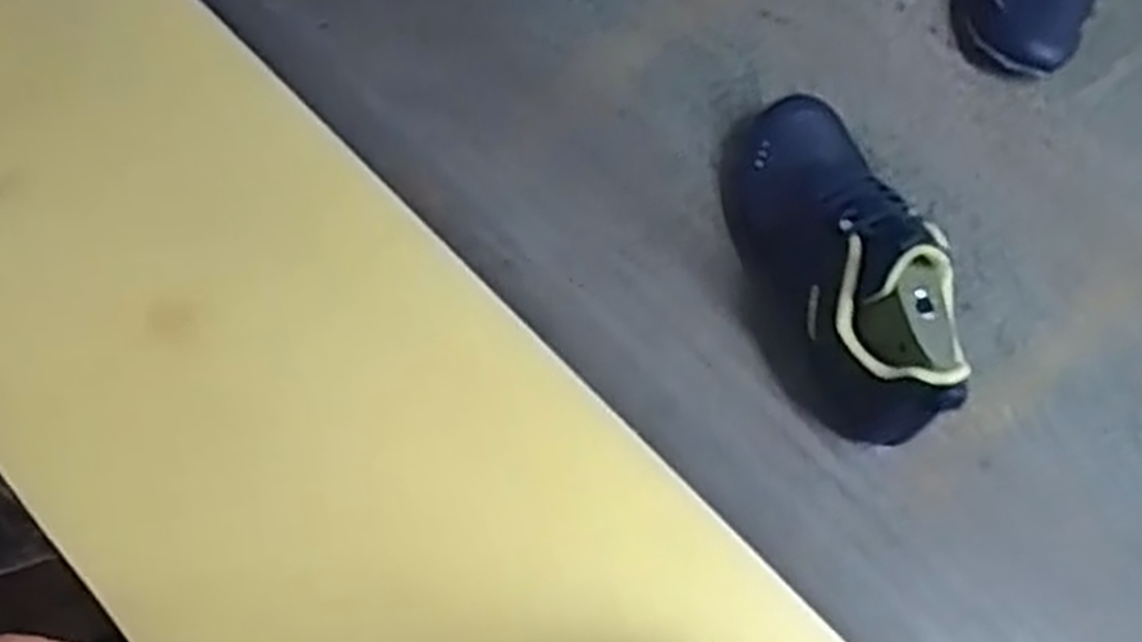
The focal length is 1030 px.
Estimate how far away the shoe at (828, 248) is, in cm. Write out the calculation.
Edges: (792, 94), (903, 444)
Actual size across the view ≈ 22.2 cm
Size in pixels = √((903 - 792)² + (444 - 94)²) = 367 px
Depth = focal length × actual size / size in pixels = 1030 × 22.2 / 367 = 62.3 cm
